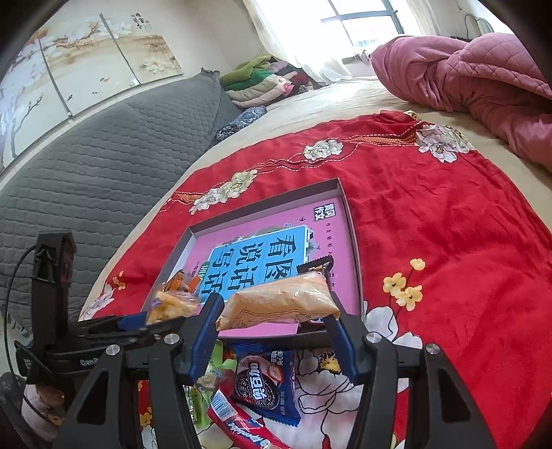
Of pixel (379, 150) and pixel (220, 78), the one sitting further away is pixel (220, 78).
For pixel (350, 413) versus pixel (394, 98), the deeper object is pixel (394, 98).
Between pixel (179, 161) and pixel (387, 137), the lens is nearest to pixel (387, 137).
